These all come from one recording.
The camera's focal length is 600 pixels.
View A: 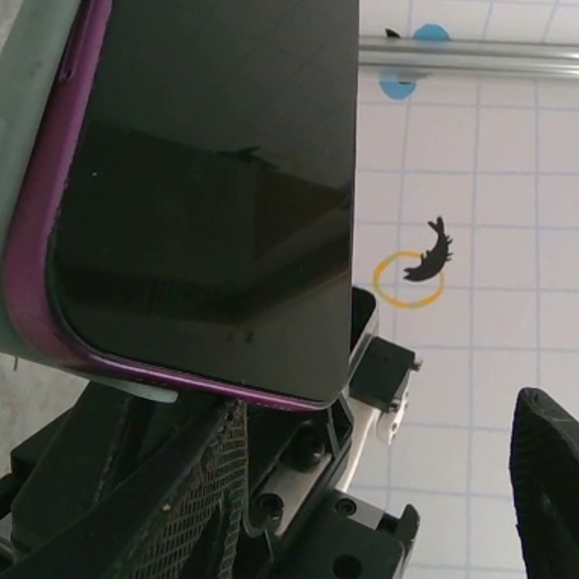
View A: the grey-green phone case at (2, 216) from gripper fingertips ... 0.062 metres
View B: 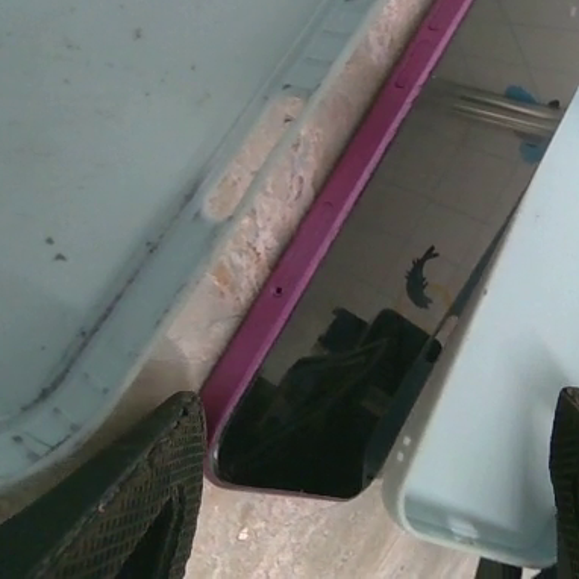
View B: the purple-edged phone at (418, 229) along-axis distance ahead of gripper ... 0.046 metres
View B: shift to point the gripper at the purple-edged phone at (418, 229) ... right: 0.009 metres, then up: 0.011 metres
